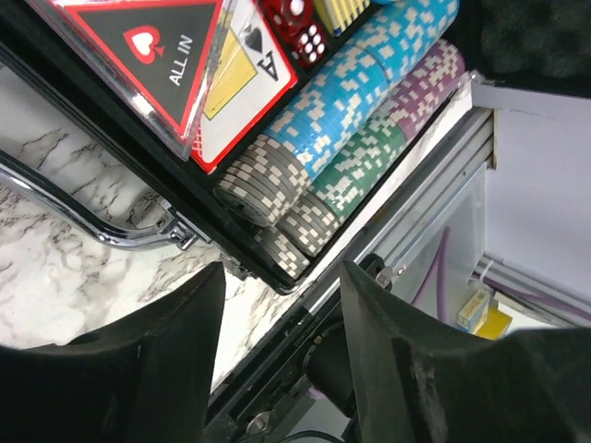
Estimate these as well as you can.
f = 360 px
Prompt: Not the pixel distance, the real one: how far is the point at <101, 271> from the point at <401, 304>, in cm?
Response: Looks like 15.5 centimeters.

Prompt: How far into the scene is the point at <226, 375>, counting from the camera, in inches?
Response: That's 11.2 inches.

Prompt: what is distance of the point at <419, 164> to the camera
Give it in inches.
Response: The depth is 14.3 inches.

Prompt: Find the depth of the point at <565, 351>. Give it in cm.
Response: Roughly 3.3 centimeters from the viewpoint.

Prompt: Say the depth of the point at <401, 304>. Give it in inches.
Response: Somewhere near 3.8 inches.

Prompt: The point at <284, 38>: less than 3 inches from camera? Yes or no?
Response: no

